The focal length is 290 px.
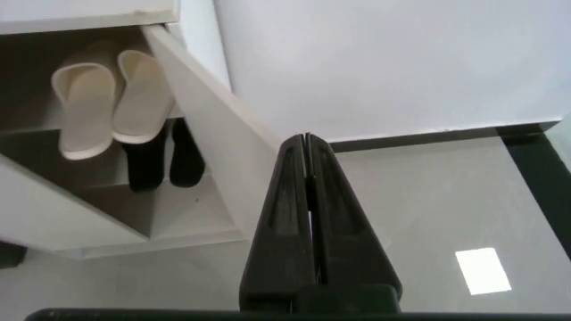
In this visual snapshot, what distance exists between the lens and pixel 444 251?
0.931 m

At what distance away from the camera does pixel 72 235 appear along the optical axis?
0.722 m

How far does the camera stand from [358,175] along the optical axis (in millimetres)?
1027

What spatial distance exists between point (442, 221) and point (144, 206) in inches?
37.31

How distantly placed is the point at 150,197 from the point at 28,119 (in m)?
0.432

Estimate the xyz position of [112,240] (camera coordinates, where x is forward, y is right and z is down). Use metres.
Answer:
(0.789, -0.466, 0.219)

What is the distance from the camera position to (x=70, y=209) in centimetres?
56.9

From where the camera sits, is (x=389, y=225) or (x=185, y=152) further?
(x=389, y=225)

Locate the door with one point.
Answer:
(214,133)

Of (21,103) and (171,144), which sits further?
(171,144)

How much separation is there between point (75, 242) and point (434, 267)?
1045mm

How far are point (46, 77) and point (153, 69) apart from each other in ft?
0.685

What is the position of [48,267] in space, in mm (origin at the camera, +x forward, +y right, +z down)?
(915, -745, 342)

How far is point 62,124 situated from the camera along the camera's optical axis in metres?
0.465

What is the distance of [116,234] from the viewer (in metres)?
0.754

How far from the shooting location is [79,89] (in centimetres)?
47.5

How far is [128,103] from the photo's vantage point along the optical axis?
464 millimetres

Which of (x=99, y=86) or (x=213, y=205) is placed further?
(x=213, y=205)
